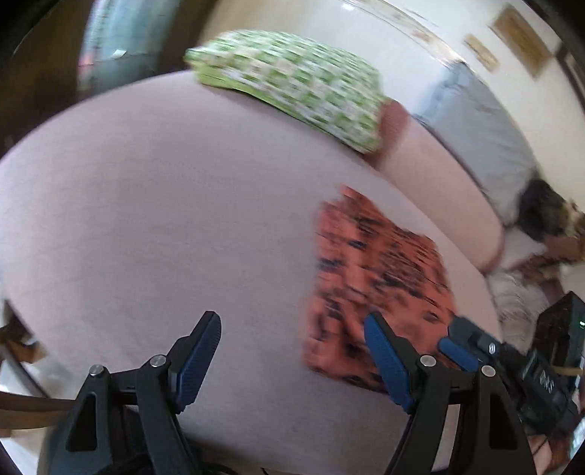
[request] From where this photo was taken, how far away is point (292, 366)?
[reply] 17.0 cm
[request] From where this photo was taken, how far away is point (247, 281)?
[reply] 19.9 cm
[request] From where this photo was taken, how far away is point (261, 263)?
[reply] 22.0 cm
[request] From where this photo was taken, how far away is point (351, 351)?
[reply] 17.6 cm
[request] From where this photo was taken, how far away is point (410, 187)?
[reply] 67.8 cm
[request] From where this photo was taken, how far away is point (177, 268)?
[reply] 17.3 cm
